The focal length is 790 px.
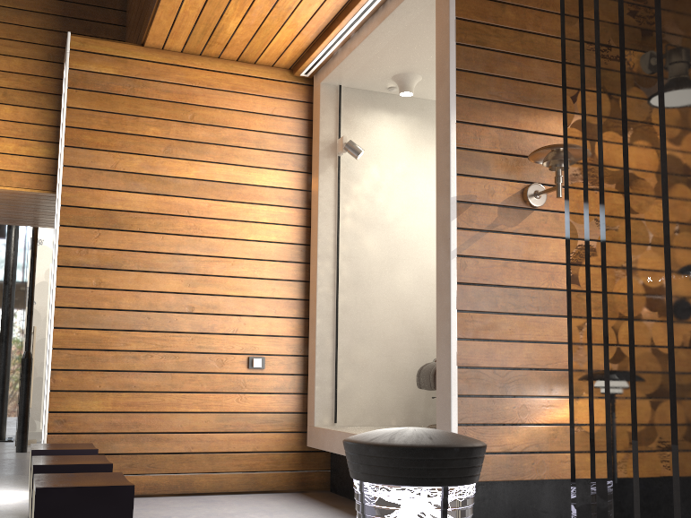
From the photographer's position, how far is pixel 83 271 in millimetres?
5142

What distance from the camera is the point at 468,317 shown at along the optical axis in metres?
3.83

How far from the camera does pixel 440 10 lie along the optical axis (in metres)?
4.12

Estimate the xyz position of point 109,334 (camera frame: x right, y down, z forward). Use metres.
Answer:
(-1.55, 0.50, 5.15)

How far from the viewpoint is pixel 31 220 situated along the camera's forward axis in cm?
737

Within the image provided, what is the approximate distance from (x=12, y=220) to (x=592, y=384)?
702 cm

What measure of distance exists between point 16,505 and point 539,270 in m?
3.34

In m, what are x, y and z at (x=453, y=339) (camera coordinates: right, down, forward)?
(0.51, 0.38, 3.78)

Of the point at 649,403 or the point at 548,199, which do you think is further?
the point at 548,199

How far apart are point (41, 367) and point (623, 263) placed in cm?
849

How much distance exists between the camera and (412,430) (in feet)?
4.81

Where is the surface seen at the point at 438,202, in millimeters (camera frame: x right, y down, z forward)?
(463, -278, 3987)

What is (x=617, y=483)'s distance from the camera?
124 centimetres

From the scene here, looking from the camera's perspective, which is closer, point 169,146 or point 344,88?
point 169,146

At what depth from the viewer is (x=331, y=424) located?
5.45 metres

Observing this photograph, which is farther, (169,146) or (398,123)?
(398,123)

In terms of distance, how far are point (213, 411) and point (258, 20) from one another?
2.60m

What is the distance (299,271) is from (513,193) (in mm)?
2098

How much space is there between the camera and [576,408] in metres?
1.33

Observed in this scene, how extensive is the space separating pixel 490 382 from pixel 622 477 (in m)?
2.61

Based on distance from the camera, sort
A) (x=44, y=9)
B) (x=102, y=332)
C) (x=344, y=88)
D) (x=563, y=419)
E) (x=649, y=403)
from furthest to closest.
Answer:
(x=44, y=9) → (x=344, y=88) → (x=102, y=332) → (x=563, y=419) → (x=649, y=403)

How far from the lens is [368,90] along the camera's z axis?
592 cm

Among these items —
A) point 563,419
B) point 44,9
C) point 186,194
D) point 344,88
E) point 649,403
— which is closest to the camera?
point 649,403
